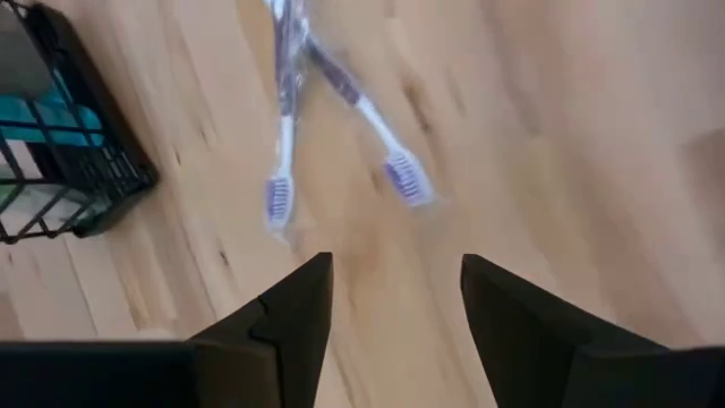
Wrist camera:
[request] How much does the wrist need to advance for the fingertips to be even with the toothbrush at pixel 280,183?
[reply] 0.118 meters ahead.
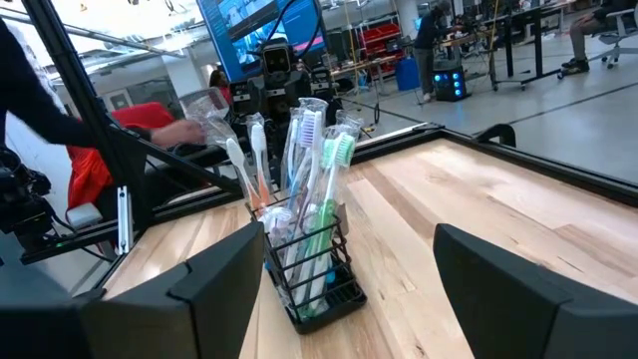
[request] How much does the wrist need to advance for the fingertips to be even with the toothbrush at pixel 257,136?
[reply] 0.291 meters ahead.
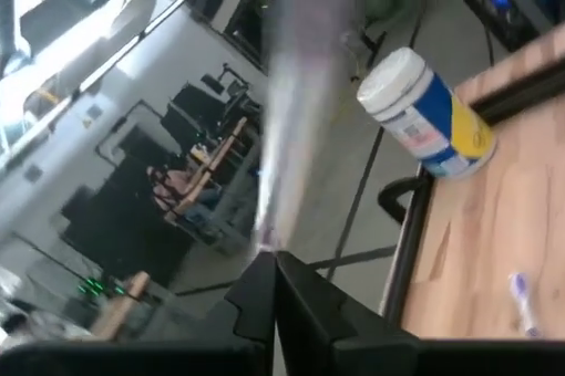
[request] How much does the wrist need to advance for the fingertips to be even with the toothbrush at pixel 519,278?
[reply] 0.250 meters ahead.
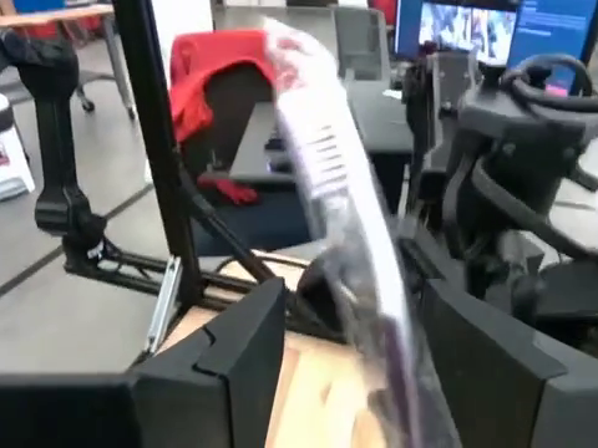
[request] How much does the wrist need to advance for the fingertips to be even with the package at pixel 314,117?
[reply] 0.027 meters ahead.
